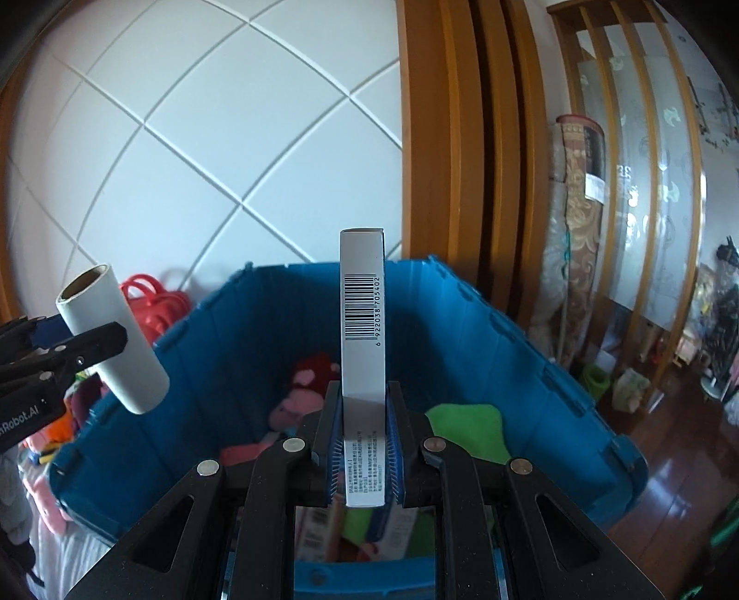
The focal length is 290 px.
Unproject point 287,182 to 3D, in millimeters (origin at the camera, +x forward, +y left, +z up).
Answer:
(677, 202, 351)

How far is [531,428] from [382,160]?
2.432 feet

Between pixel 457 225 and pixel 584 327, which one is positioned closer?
pixel 457 225

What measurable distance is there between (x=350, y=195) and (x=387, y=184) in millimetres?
114

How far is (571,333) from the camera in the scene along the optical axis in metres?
0.93

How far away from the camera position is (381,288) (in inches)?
4.39

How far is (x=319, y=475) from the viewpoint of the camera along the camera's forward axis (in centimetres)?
6.7

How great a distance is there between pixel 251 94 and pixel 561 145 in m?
1.03

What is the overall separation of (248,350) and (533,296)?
0.89 metres

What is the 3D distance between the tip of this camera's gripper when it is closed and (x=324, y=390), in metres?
0.44

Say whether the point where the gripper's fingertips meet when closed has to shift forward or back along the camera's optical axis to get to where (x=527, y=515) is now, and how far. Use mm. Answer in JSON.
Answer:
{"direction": "back", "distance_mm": 86}

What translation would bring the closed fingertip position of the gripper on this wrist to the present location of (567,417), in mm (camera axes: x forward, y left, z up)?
(48, -164, -46)

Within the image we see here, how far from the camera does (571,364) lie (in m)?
1.01

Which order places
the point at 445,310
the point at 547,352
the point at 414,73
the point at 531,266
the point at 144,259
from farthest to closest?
the point at 547,352
the point at 531,266
the point at 144,259
the point at 414,73
the point at 445,310

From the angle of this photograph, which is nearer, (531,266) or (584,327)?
(531,266)

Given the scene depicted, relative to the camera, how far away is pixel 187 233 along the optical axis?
25.54 inches

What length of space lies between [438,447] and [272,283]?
0.58 m

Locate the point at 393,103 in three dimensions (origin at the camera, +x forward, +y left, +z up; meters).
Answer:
(0.649, -0.082, 0.607)

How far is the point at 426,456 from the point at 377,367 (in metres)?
0.04

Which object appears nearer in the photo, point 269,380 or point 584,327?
point 269,380

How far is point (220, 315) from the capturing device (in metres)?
0.40

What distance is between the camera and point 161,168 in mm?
550

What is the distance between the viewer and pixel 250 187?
2.143 ft

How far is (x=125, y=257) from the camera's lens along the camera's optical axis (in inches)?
23.80

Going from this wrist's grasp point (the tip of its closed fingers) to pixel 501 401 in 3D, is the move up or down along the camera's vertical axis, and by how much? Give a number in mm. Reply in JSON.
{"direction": "down", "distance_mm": 58}

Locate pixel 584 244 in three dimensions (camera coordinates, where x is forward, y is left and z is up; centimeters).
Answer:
(79.6, -80.8, 26.0)

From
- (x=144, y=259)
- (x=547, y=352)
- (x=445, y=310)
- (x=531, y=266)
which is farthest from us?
(x=547, y=352)
